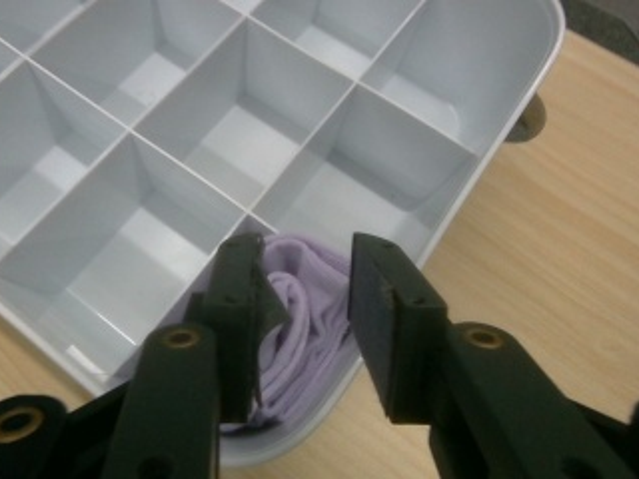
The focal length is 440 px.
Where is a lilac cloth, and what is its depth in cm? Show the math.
Position in the image: (304, 270)
Endpoints: (295, 415), (309, 240)
Size in pixels = sqrt((309 - 295)^2 + (415 - 240)^2) = 176 px
Actual size ≈ 5.8 cm
Distance = focal length * actual size / size in pixels = 440 * 5.8 / 176 = 14.5 cm
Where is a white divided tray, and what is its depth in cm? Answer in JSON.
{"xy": [354, 142], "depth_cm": 22.3}
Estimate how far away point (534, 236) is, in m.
0.23
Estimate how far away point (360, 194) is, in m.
0.23
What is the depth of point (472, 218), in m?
0.23
